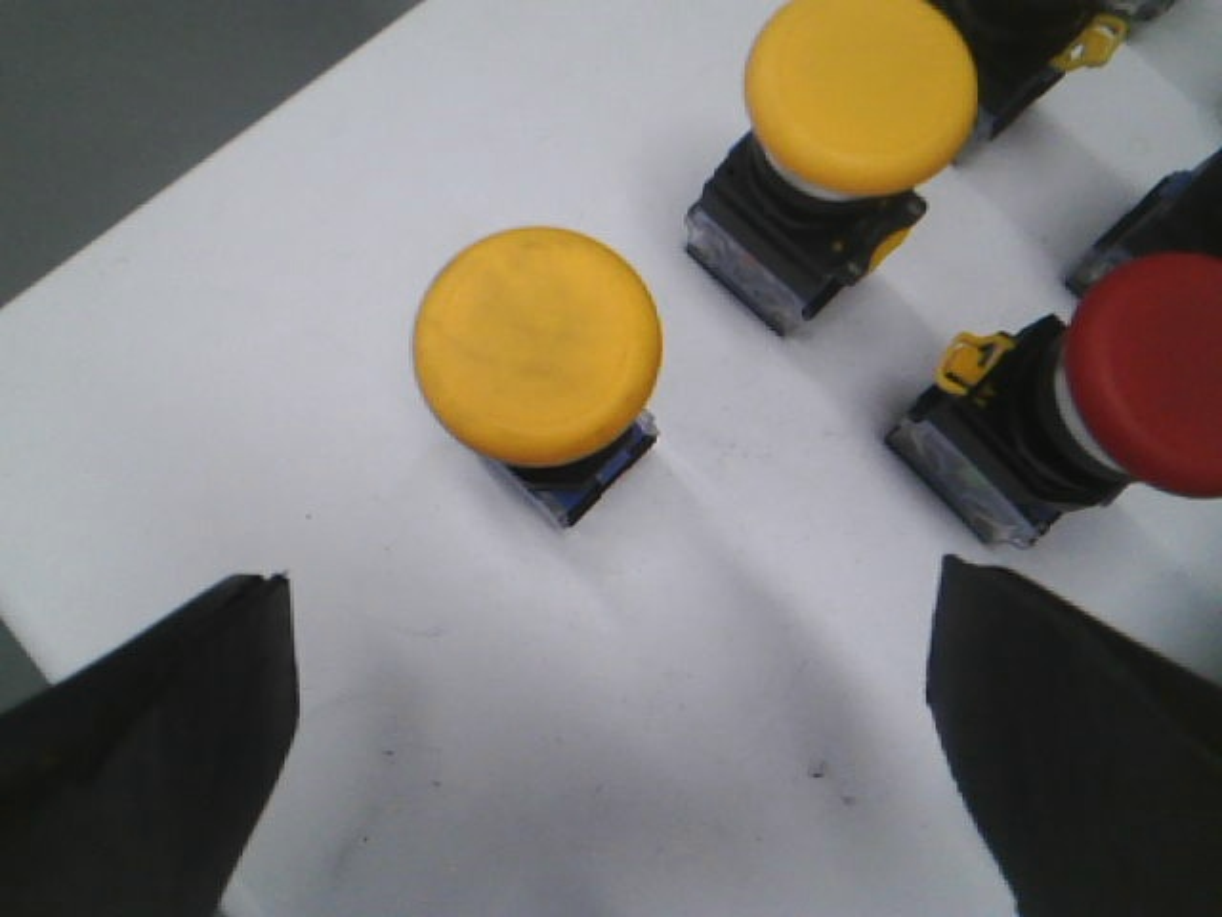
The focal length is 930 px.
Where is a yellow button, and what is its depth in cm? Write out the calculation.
Pixel: (539, 344)
Endpoints: (464, 441), (635, 270)
Size in pixels = sqrt((635 - 464)^2 + (441 - 270)^2) = 242 px
Real size ≈ 3.7 cm
Distance = focal length * real size / size in pixels = 930 * 3.7 / 242 = 14.2 cm
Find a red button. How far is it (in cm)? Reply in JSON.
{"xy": [1144, 373], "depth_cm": 14.0}
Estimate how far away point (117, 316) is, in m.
0.215
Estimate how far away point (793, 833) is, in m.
0.194
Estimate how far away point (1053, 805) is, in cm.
8.6
